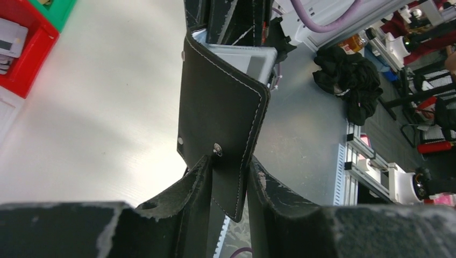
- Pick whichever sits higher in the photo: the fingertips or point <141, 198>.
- In the photo, the fingertips appear higher than point <141, 198>.
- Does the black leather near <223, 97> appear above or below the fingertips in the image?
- In the image, the black leather near <223, 97> is above the fingertips.
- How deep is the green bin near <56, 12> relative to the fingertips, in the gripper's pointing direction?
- 29.5 cm ahead.
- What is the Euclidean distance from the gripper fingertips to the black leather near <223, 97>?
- Approximately 4.3 cm.
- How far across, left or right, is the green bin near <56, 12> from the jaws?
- I'd say 27.2 cm to the left.
